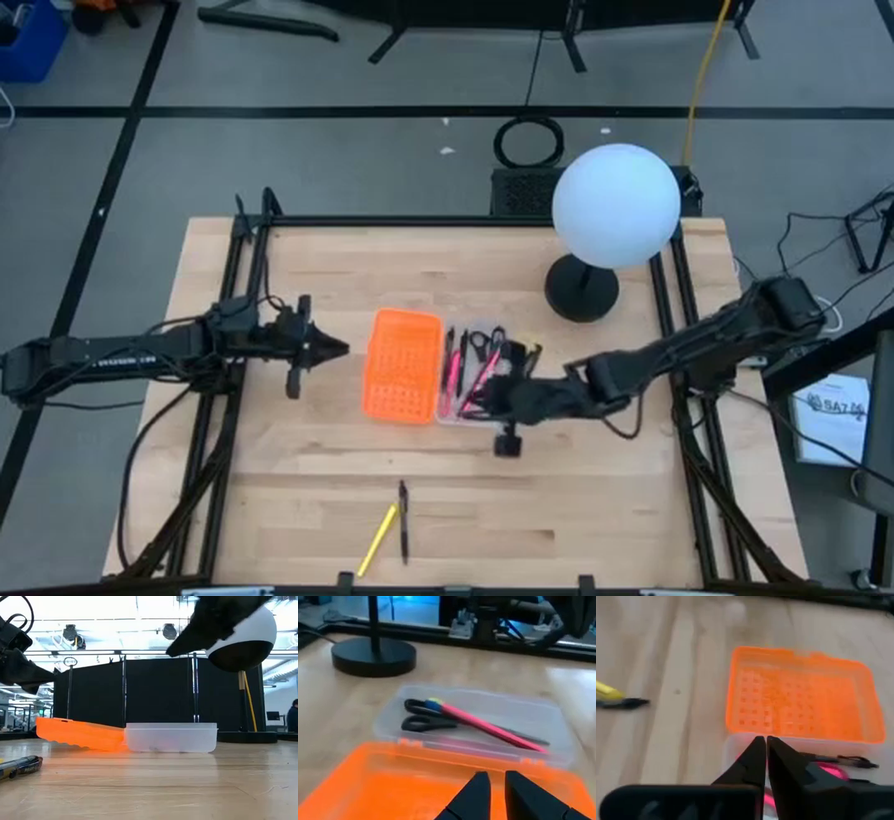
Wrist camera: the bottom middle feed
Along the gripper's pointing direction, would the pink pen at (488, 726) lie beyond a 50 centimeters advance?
no
